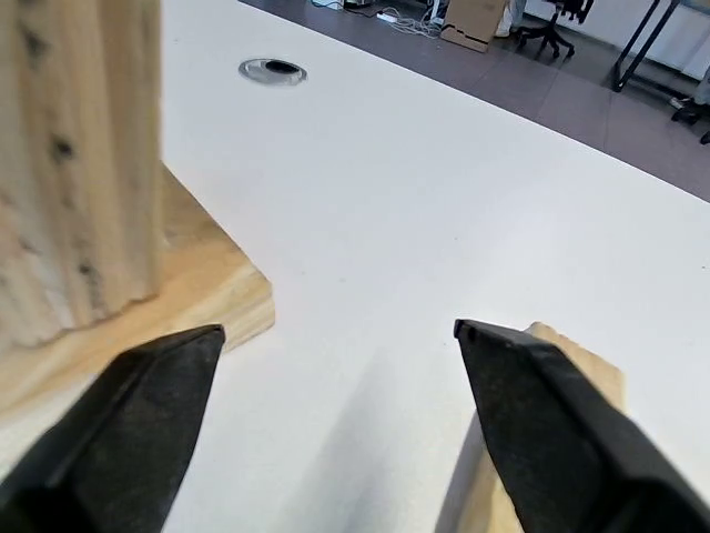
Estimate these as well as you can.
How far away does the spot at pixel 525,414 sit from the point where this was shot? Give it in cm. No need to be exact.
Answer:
7 cm
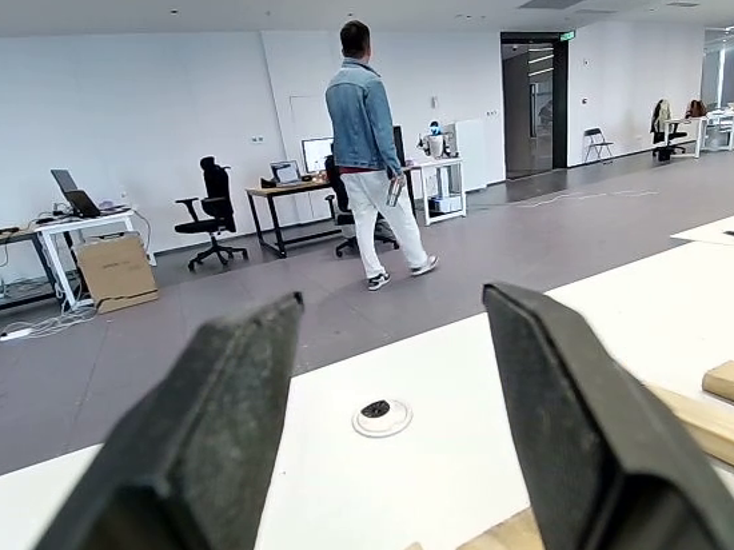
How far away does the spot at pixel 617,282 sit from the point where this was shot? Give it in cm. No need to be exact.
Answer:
65 cm
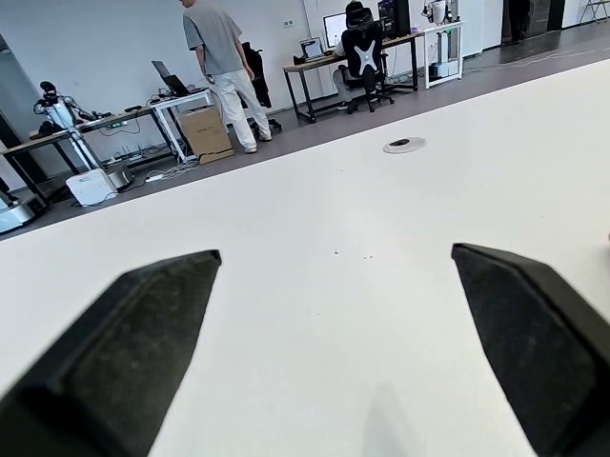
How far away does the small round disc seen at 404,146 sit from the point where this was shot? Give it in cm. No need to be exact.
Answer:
42 cm
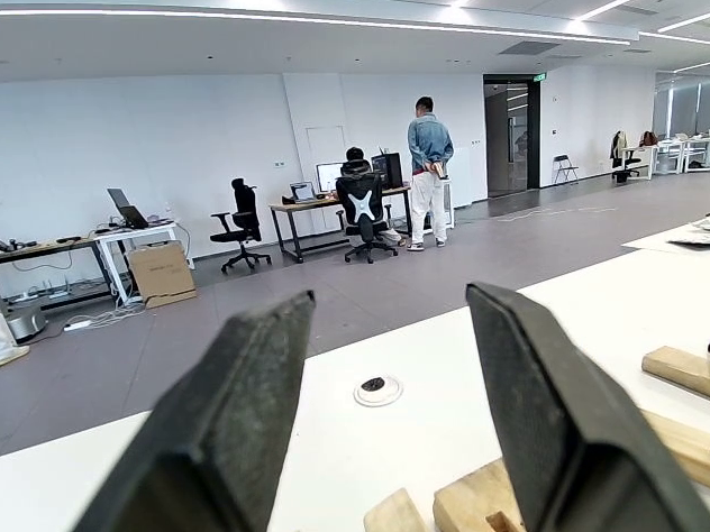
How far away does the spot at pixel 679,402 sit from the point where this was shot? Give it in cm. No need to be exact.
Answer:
29 cm
